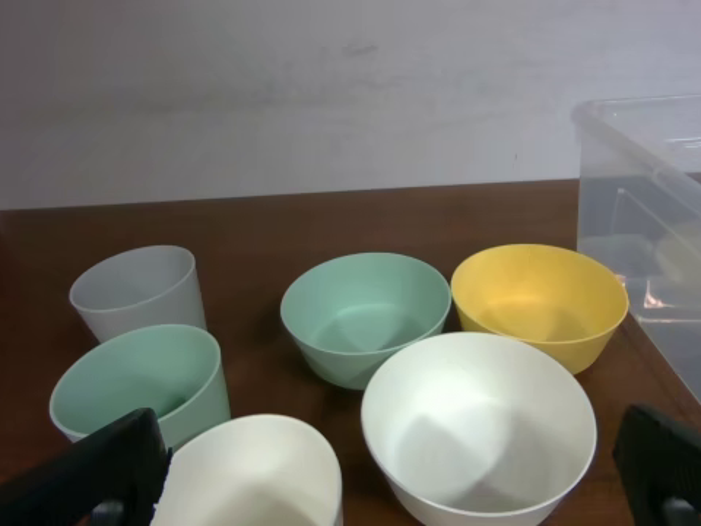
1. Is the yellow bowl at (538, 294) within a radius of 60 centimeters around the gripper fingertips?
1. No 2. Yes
2
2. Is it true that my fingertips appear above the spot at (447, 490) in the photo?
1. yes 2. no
1
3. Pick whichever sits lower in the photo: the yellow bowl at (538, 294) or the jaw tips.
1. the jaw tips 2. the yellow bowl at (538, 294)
1
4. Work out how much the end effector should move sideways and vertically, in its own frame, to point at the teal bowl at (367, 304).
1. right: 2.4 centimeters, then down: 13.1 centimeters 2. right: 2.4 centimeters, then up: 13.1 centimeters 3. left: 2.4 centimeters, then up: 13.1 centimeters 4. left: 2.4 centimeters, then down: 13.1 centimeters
4
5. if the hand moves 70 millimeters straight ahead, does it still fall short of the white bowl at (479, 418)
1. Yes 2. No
1
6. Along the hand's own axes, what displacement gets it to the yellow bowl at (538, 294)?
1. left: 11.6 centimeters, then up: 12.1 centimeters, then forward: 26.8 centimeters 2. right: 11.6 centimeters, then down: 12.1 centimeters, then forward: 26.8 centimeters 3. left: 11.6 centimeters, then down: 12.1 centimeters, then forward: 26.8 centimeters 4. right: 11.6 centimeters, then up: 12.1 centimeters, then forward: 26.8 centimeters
2
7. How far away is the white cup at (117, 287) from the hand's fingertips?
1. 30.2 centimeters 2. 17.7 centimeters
1
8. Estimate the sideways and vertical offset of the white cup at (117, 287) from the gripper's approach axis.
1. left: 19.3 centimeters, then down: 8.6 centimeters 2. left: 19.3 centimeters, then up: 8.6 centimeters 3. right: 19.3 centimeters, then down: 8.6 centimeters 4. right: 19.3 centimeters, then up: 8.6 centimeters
1
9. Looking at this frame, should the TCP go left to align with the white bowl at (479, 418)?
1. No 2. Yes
1
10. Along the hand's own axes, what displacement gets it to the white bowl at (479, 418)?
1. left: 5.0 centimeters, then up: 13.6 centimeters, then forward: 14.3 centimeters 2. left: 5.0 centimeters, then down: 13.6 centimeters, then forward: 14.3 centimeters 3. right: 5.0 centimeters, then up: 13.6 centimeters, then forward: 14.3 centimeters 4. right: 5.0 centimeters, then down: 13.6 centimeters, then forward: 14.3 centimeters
4
